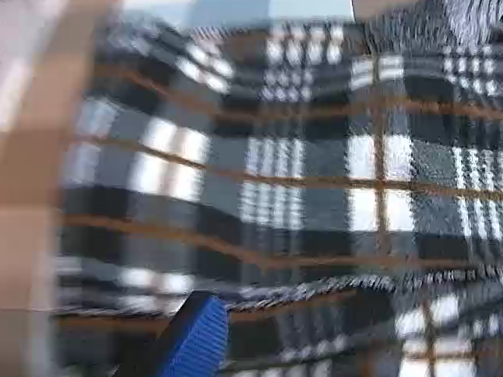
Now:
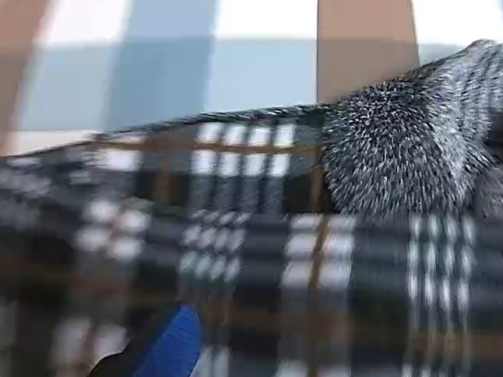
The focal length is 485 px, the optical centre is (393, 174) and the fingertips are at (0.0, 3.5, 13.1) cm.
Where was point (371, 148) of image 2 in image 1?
[404, 32]
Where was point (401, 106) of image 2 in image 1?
[422, 8]
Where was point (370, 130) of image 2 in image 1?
[401, 23]
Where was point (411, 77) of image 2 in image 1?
out of view
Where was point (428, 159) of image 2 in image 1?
[448, 37]
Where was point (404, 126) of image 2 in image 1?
[427, 17]
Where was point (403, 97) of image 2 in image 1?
[423, 5]
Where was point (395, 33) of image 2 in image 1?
out of view
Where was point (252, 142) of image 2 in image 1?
[312, 35]
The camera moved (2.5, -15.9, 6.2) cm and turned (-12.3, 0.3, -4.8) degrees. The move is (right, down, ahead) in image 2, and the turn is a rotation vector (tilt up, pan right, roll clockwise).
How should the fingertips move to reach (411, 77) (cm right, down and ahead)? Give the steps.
Match in image 1: out of view, so can't triangulate
Depth by eye: about 27.4 cm
Right of the camera = (x - centre x) * depth / focal length = (411 - 393) * 27.4 / 485 = 1.0 cm
Down from the camera = (y - centre y) * depth / focal length = (77 - 174) * 27.4 / 485 = -5.5 cm
Offset = (right, down, depth) - fingertips = (1.0, -5.5, 27.4) - (0.0, 3.5, 13.1) = (1.0, -9.0, 14.3) cm
Between the fingers? no
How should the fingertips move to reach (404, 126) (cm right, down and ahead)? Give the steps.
Match in image 1: (427, 17)
Lens distortion: small
With the camera's turn undone = (427, 17) rotated by (12.3, -0.3, 4.8) degrees = (447, -105)
Parallax in y = -105 - 126 = -231 px
Pixels from centre = -105 - 174 = -279 px
Depth = (focal length * move down - pixels from centre * move ahead) / parallax = (485 * (-15.9) - (-279) * 6.2) / (-231) = (-7711.5 - (-1729.8)) / (-231) = -5981.7 / (-231) = 25.9 cm
Right of the camera = (x - centre x) * depth / focal length = (404 - 393) * 25.9 / 485 = 0.6 cm
Down from the camera = (y - centre y) * depth / focal length = (126 - 174) * 25.9 / 485 = -2.6 cm
Offset = (right, down, depth) - fingertips = (0.6, -2.6, 25.9) - (0.0, 3.5, 13.1) = (0.6, -6.1, 12.8) cm
Between the fingers? no
